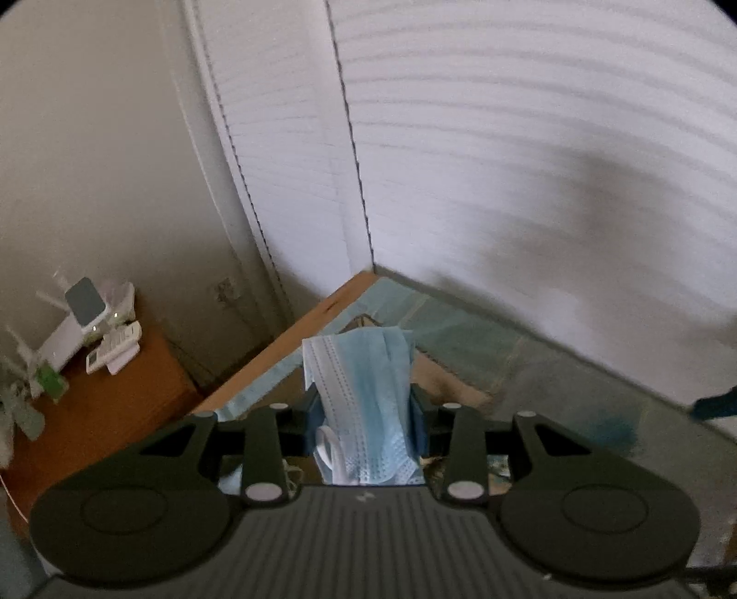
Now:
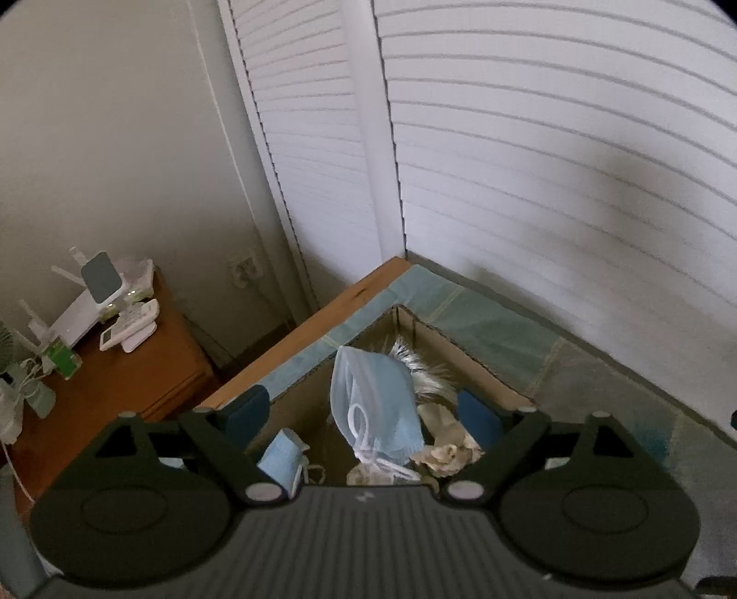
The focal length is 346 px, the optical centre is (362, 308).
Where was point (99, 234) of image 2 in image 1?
[81, 260]
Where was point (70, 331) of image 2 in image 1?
[56, 354]
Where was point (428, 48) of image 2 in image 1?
[383, 72]
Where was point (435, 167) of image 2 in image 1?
[394, 183]
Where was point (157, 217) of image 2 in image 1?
[136, 242]
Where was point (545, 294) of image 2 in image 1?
[505, 297]
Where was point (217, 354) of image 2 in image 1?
[198, 373]
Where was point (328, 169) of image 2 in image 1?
[298, 190]
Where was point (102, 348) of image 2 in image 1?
[88, 371]
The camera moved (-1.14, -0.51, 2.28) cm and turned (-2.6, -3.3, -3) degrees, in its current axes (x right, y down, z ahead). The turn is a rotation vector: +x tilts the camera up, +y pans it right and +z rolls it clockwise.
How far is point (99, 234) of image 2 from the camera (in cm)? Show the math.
Same point in image 1: (81, 260)
Lens distortion: too large to triangulate
Depth: about 57.4 cm
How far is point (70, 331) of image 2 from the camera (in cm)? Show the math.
Same point in image 1: (56, 354)
Lens distortion: too large to triangulate
Depth: about 49.9 cm
